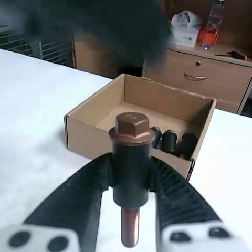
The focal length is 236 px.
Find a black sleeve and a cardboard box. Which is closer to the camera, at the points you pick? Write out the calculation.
Black sleeve: pixel (131, 181), depth ~ 12.3 cm
Cardboard box: pixel (92, 137), depth ~ 26.6 cm
Compare the depths: 12.3 < 26.6
Closer: black sleeve
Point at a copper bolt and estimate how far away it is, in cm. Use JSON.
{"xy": [132, 127], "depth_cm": 11.2}
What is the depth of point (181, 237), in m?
0.075
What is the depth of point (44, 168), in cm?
26.3
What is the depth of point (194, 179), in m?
0.280
